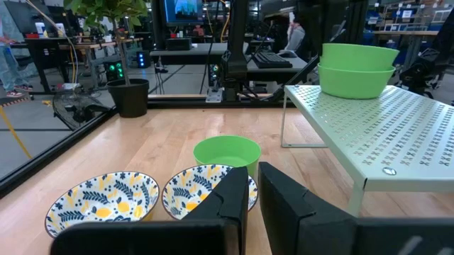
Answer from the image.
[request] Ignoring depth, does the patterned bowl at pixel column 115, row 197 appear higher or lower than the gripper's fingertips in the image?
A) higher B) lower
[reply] B
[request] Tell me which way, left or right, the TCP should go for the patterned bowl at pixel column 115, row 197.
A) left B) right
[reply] A
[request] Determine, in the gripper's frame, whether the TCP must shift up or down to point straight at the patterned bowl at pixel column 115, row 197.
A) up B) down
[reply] B
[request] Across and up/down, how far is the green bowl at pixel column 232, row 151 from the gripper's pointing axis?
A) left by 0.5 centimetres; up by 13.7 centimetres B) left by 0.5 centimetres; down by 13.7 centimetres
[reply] B
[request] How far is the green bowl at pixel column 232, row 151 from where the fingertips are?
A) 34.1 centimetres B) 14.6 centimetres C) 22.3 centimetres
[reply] A
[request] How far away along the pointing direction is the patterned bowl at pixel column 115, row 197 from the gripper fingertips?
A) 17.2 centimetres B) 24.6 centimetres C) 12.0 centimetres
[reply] A
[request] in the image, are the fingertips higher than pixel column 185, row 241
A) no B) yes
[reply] B
